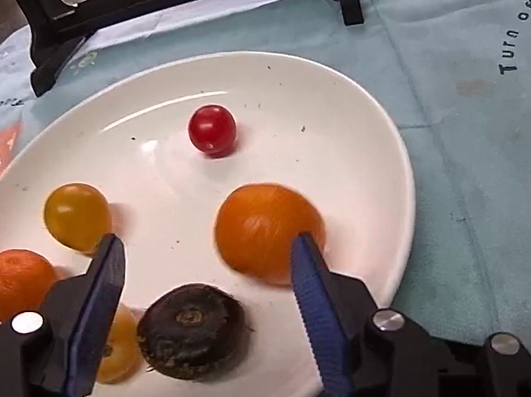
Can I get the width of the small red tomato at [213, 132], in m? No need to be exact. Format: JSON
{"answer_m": 0.03}
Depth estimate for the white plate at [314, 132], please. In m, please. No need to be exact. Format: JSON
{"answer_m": 0.23}
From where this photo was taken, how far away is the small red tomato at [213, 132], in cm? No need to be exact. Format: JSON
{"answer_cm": 24}
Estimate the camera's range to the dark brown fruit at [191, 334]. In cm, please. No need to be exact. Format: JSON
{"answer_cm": 14}
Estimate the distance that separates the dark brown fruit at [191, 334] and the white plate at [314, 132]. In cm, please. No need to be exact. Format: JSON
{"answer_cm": 13}
